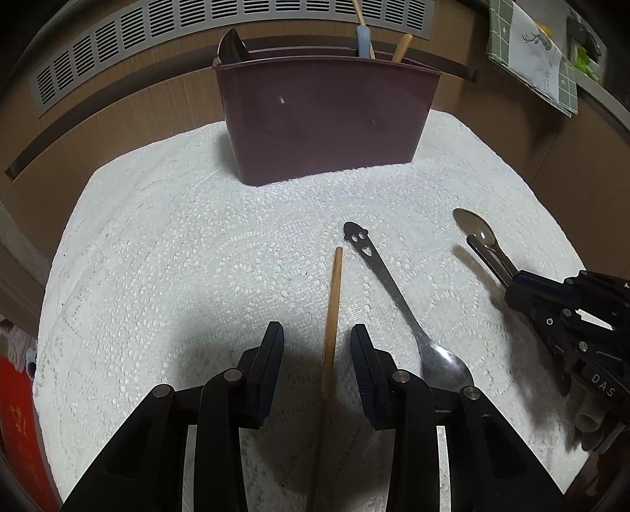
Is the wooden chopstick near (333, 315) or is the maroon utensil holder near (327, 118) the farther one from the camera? the maroon utensil holder
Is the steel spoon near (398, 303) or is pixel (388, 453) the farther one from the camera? the steel spoon near (398, 303)
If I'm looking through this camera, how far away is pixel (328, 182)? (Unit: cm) 20 centimetres
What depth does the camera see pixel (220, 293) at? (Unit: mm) 137 millimetres
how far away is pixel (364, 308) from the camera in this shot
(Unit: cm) 14 centimetres
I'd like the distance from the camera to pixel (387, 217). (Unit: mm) 176 millimetres
